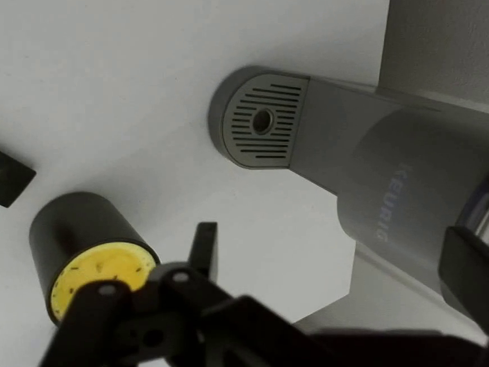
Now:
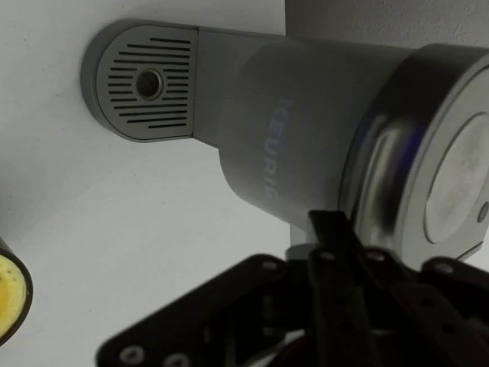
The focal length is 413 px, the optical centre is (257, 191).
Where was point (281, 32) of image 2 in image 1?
[374, 83]
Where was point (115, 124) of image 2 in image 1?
[231, 152]
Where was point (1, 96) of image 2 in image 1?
[150, 121]
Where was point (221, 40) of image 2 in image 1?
[329, 92]
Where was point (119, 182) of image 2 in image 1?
[220, 199]
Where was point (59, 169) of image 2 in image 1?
[179, 183]
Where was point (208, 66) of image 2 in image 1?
[314, 111]
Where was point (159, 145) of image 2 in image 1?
[258, 171]
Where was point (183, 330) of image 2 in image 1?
on the gripper
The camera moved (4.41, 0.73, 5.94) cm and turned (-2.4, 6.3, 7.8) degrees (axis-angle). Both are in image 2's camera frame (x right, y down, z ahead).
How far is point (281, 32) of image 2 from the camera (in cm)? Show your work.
Match in image 1: (374, 83)
Lens distortion: small
With the camera's turn undone = (374, 83) rotated by (2.4, -6.3, -7.8) degrees = (311, 55)
Shift in x = 311 - 281 = 30 px
Pixels from centre = 311 - 257 = 54 px
Depth = (focal length * move right - pixels from centre * move ahead) / shift = (413 * 4.41 - 54 * 5.94) / 30 = (1821.33 - 320.76) / 30 = 1500.57 / 30 = 50.0 cm
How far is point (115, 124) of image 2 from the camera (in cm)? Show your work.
Match in image 1: (231, 152)
Lens distortion: small
With the camera's turn undone = (231, 152) rotated by (2.4, -6.3, -7.8) degrees = (178, 141)
Shift in x = 178 - 115 = 63 px
Pixels from centre = 178 - 257 = -79 px
Depth = (focal length * move right - pixels from centre * move ahead) / shift = (413 * 4.41 - (-79) * 5.94) / 63 = (1821.33 - (-469.26)) / 63 = 2290.59 / 63 = 36.4 cm
